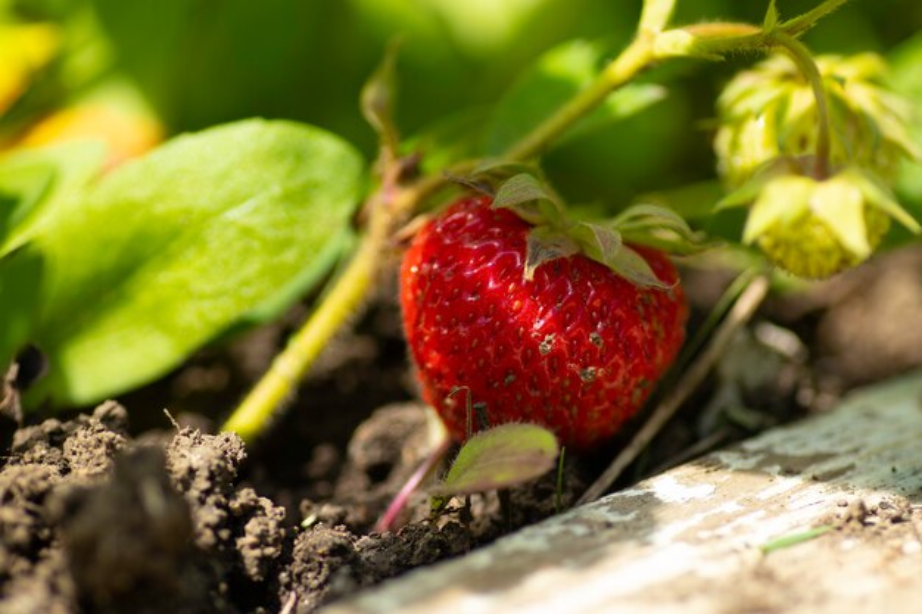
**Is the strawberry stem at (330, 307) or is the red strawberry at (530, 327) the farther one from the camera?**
The strawberry stem is farther.

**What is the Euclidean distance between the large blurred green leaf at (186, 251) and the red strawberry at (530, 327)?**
1.6 in

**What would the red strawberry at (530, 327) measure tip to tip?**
close to 1.1 in

